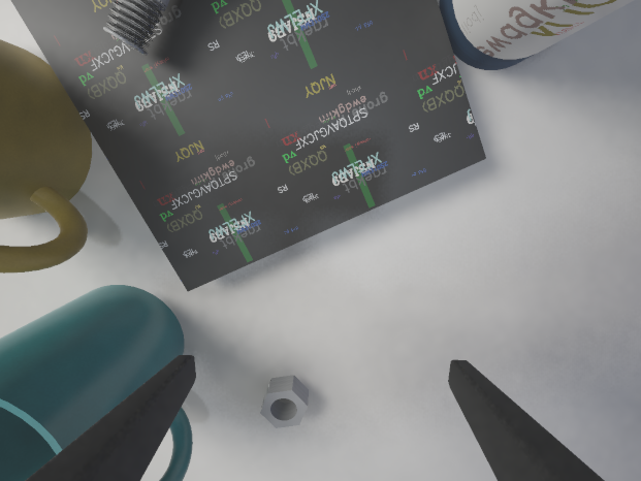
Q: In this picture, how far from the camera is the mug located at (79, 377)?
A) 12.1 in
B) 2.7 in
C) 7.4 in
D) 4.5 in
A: D
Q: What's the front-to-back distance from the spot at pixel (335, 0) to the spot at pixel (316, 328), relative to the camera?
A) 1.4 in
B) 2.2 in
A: B
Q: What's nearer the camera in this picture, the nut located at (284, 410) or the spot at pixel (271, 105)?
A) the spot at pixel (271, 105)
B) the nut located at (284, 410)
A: A
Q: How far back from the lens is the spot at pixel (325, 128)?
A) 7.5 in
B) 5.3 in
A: B
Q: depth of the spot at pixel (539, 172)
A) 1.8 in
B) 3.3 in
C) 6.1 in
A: C
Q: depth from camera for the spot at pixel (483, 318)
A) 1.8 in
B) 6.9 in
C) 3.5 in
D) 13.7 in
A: B
